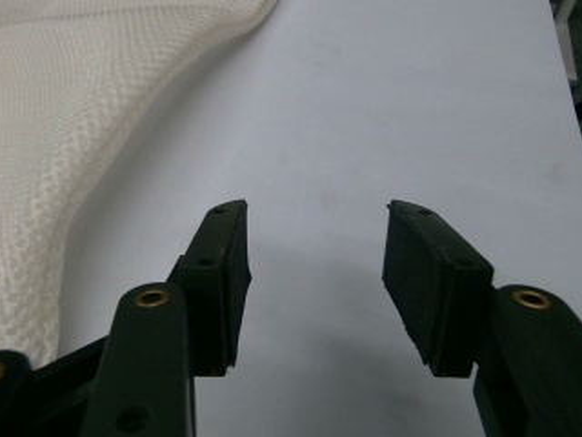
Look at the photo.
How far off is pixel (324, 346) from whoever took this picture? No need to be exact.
0.13 m
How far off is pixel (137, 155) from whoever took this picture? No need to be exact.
0.19 m
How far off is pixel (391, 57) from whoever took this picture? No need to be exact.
0.22 m
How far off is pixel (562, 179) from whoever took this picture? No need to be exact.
0.17 m
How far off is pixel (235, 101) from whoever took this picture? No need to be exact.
0.21 m
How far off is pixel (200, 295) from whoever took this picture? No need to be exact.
0.07 m
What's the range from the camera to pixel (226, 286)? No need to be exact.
0.08 m
